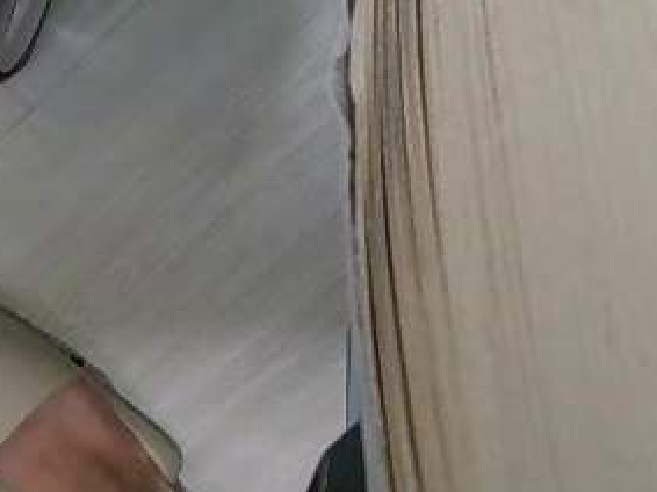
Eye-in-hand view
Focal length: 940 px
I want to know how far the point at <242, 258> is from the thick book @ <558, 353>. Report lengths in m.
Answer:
0.557 m
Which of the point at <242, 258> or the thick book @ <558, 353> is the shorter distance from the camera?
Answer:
The thick book @ <558, 353>
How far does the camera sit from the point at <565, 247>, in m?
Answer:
0.064 m
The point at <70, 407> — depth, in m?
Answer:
0.615 m
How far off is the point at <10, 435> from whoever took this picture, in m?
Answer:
0.597 m
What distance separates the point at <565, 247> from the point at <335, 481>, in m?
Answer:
0.033 m
